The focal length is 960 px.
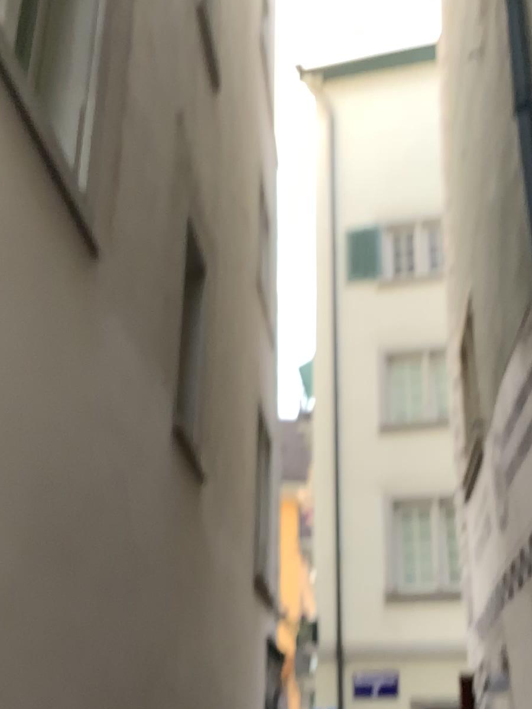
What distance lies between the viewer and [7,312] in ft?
9.29

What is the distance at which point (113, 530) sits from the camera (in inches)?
157

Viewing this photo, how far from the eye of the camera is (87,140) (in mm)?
3901

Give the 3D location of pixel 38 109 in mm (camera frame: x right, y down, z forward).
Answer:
(-814, -881, 3510)

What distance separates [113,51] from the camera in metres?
4.35

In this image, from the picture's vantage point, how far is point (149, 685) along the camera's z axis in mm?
4606

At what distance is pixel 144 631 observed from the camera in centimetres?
454

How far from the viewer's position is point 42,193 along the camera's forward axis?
3.25m

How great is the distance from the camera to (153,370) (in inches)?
194

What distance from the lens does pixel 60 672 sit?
3241 millimetres

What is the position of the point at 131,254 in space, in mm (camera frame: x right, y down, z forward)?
(-626, -463, 4535)
